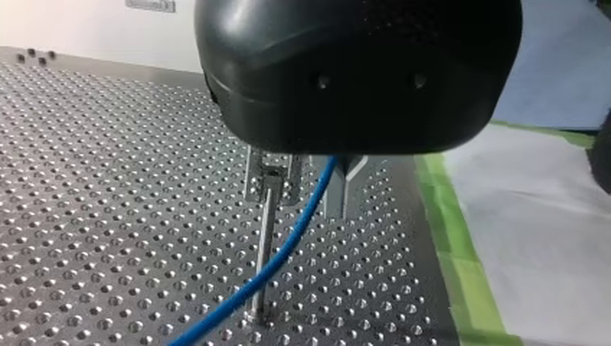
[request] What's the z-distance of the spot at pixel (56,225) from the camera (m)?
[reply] About 0.365m.
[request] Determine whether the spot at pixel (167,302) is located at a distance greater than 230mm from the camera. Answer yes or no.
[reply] Yes.
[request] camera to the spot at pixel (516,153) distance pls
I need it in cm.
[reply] About 63.6cm.
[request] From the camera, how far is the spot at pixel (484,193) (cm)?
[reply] About 52.3cm.
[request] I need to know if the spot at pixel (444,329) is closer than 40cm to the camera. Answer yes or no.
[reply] Yes.
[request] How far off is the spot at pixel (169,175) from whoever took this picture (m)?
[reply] About 0.449m.
